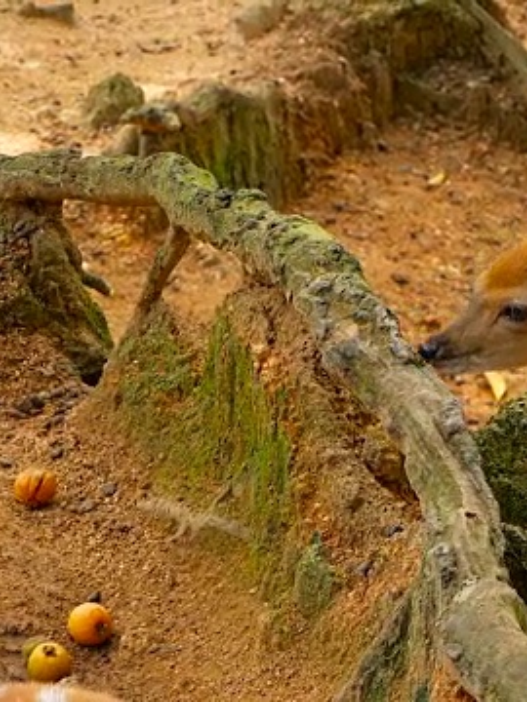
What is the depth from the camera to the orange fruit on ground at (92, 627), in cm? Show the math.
Edge pixels: (66, 625), (113, 625)
Physical span parallel to the image plane ≈ 13.4 cm
Span in the image = 113 − 66 = 47 px
Focal length ≈ 1930 px
Distance = focal length × physical span / span in the image = 1930 × 13.4 / 47 = 550.3 cm
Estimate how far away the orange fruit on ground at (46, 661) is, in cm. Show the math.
Edge pixels: (25, 661), (72, 661)
Physical span parallel to the image plane ≈ 13.1 cm
Span in the image = 72 − 25 = 47 px
Distance = focal length × physical span / span in the image = 1930 × 13.1 / 47 = 537.9 cm
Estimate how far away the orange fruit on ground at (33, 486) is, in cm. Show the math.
Edge pixels: (12, 486), (58, 486)
Physical span parallel to the image plane ≈ 14.3 cm
Span in the image = 58 − 12 = 46 px
Distance = focal length × physical span / span in the image = 1930 × 14.3 / 46 = 600.0 cm
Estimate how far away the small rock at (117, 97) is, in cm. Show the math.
Edge pixels: (87, 123), (139, 85)
Physical span parallel to the image plane ≈ 32.3 cm
Span in the image = √((139 − 87)² + (123 − 85)²) = 64 px
Distance = focal length × physical span / span in the image = 1930 × 32.3 / 64 = 974.0 cm
